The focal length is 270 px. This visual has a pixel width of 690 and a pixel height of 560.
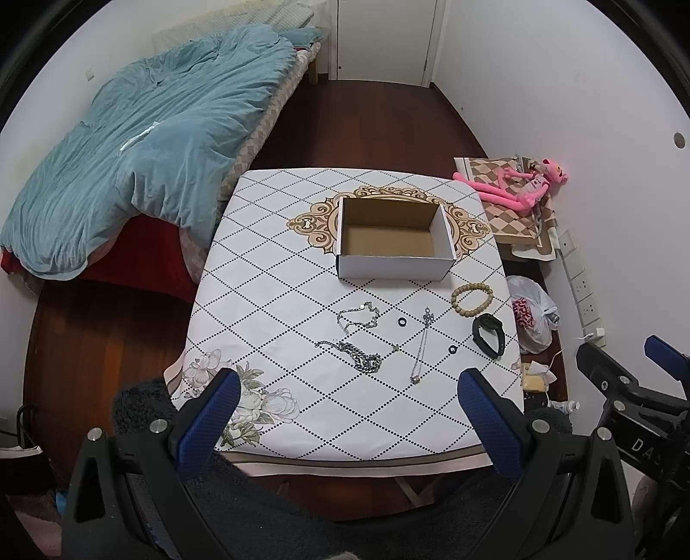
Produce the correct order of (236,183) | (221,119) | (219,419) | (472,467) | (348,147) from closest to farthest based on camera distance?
(219,419), (472,467), (221,119), (236,183), (348,147)

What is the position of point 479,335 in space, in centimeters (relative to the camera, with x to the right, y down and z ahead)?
(21.4, 6.9, 38.8)

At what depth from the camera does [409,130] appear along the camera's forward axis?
141.9cm

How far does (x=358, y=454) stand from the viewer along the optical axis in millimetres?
317

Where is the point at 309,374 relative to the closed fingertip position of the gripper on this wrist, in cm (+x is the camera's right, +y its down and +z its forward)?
(-5.4, 8.2, 23.6)

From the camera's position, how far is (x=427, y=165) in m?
1.261

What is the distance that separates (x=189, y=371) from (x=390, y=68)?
8.518 feet

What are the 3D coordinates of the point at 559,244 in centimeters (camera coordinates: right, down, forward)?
(79.3, -18.2, 74.5)

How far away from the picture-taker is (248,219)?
1.598 ft

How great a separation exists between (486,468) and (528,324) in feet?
1.818

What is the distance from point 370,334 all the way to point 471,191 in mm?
429

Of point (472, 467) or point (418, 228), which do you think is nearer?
point (472, 467)

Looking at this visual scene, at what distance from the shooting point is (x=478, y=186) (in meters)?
0.862

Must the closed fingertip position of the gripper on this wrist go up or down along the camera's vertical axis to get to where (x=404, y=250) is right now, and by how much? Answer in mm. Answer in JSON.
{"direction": "up", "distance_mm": 112}

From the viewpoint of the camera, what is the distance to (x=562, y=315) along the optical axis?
0.749 metres

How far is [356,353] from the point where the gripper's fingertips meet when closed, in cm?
25.6

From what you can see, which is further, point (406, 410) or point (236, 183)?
point (236, 183)

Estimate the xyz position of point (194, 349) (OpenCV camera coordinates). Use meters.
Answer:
(-0.245, 0.091, 0.368)

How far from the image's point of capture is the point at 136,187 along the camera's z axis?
35.4 centimetres

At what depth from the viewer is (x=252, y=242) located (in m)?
0.463

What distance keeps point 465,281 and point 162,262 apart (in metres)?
0.679

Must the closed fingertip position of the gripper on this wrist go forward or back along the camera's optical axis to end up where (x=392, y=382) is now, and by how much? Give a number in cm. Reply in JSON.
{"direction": "forward", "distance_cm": 23.4}

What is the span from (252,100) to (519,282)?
1076 mm

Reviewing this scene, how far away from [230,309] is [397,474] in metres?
0.370

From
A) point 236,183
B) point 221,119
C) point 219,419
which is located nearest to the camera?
point 219,419

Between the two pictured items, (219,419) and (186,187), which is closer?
(219,419)

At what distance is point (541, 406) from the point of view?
691 mm
